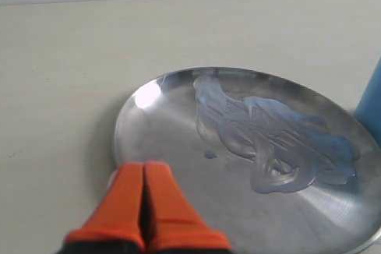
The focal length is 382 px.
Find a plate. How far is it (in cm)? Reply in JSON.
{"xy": [163, 128], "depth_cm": 39.5}
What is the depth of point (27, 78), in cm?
46.4
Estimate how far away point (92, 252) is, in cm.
7.1
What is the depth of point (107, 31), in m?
0.574
